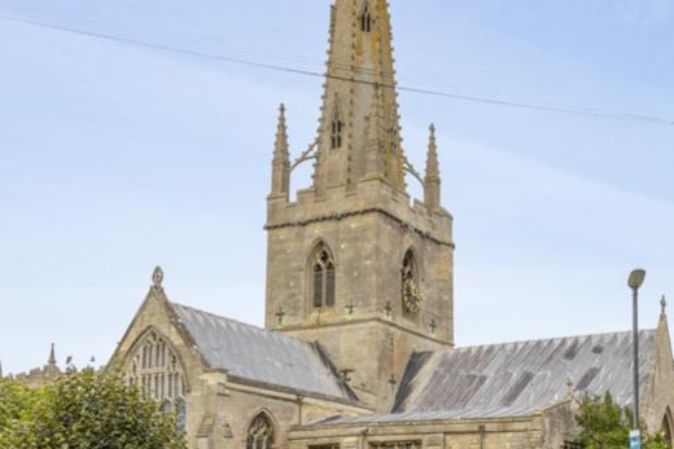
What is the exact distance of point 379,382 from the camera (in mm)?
58254

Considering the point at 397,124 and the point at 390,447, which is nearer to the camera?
the point at 390,447

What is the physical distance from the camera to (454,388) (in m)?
57.1

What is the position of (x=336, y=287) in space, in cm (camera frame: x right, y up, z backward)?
(-3, -289, -6025)

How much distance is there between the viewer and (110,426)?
33.4 m

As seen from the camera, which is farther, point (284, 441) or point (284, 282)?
point (284, 282)

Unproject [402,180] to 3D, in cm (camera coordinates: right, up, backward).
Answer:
(313, 210, -6318)

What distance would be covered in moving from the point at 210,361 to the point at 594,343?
15909mm

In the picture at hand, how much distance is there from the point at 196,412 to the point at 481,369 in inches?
545

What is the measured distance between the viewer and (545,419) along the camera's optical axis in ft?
149

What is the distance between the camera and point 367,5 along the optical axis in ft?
208

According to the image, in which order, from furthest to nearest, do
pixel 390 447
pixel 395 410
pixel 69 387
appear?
pixel 395 410, pixel 390 447, pixel 69 387

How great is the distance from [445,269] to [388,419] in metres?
16.1

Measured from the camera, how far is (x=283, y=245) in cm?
6232

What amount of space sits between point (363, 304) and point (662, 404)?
1397 cm

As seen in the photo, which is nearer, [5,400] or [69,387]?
[69,387]

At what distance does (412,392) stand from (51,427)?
89.7 ft

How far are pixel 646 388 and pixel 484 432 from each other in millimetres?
7767

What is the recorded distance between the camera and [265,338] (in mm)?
56605

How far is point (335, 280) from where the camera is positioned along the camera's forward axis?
199 ft

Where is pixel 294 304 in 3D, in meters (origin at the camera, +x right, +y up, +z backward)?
(-1.95, -3.73, -61.37)

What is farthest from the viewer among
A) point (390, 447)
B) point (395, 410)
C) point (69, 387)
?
point (395, 410)

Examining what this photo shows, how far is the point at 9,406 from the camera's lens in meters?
53.0
